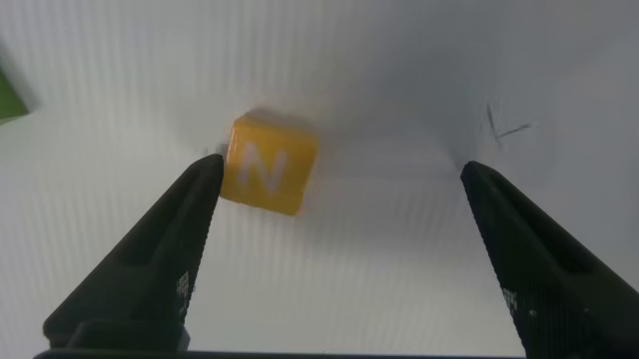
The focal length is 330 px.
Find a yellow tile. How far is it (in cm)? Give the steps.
Position in the image: (272, 151)
Edges: (227, 155), (307, 176)
Apparent size = √((307 − 227)² + (176 − 155)²) = 83 px
True size ≈ 2.9 cm
Depth = focal length × true size ÷ apparent size = 330 × 2.9 ÷ 83 = 11.5 cm
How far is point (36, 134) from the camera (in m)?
0.123
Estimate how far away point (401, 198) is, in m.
0.130
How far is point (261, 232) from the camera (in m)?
0.137
